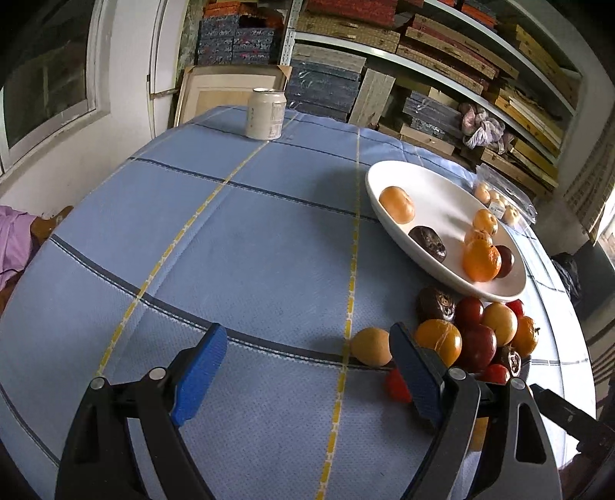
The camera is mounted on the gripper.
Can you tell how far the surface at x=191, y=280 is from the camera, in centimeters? 16.6 cm
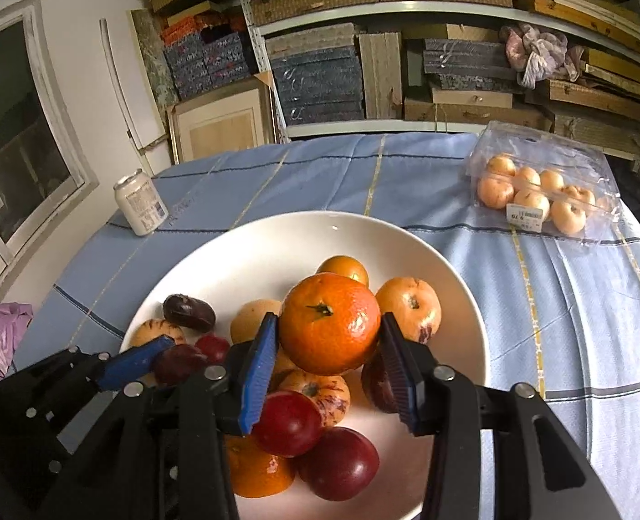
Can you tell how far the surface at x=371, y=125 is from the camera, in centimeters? 110.5 cm
